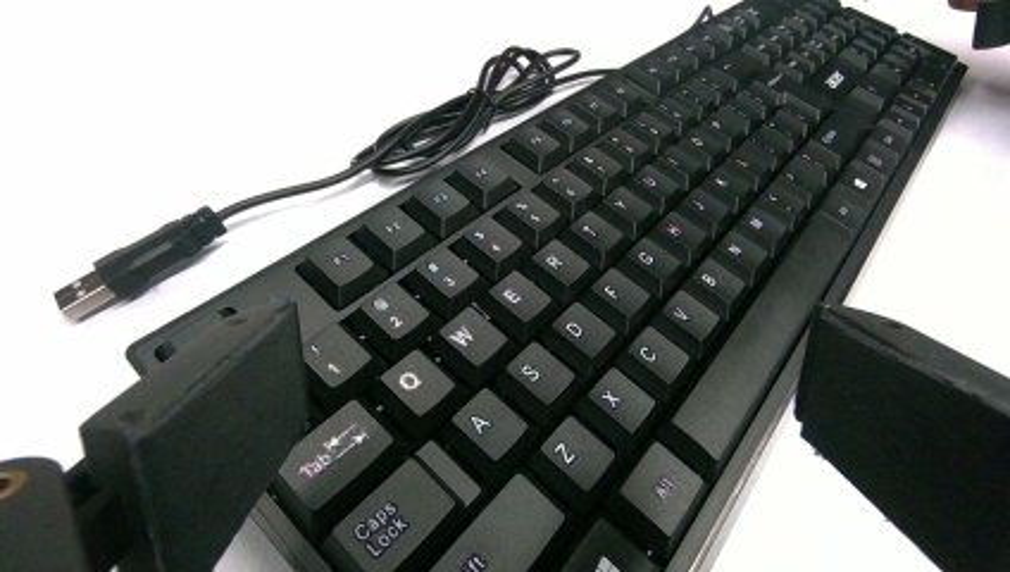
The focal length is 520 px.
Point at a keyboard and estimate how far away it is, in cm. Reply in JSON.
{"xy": [556, 306], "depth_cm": 14.8}
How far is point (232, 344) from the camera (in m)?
0.071
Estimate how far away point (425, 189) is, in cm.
16.3
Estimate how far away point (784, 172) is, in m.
0.204
